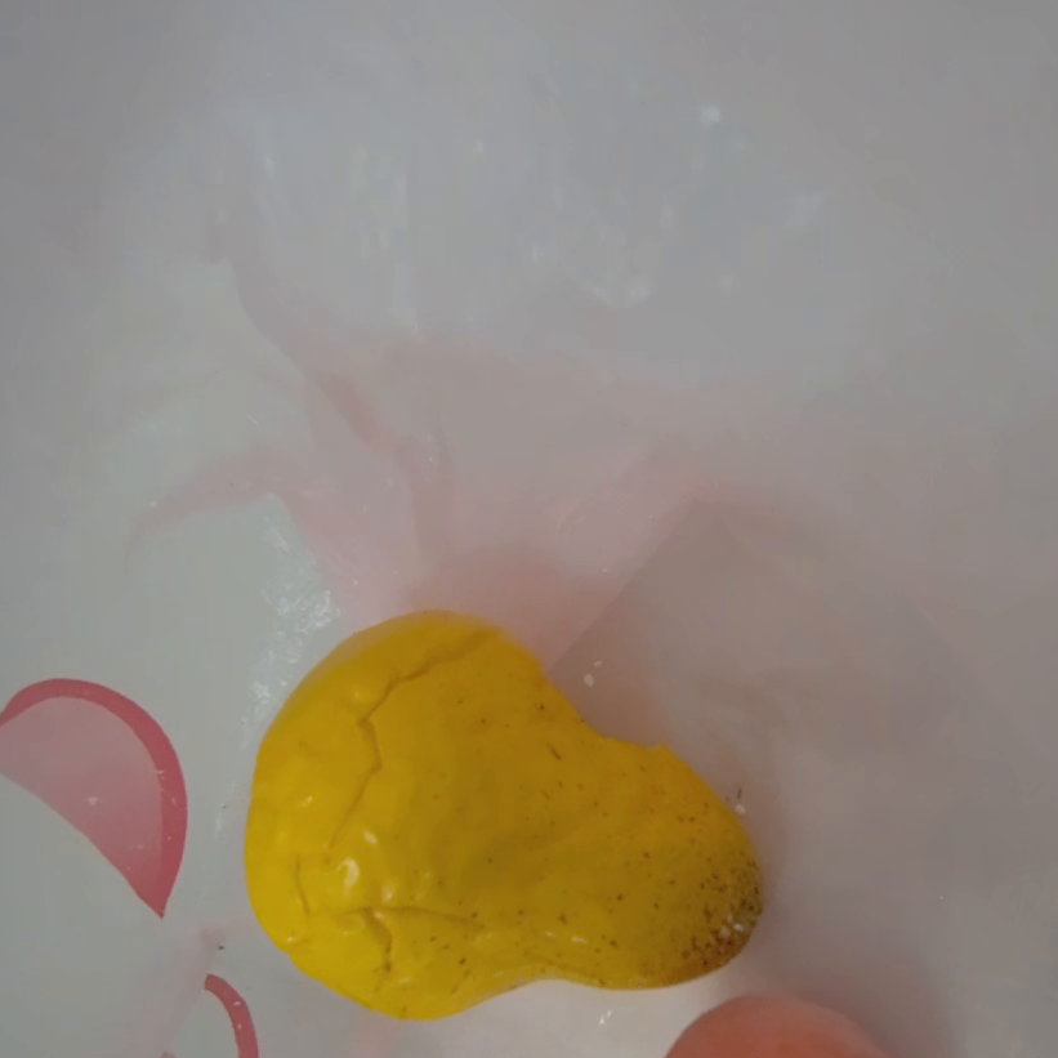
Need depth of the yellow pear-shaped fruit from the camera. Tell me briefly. Along the camera's viewing axis, the yellow pear-shaped fruit is 111 millimetres out.
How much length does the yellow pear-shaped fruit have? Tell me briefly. At full length, the yellow pear-shaped fruit measures close to 67 millimetres.
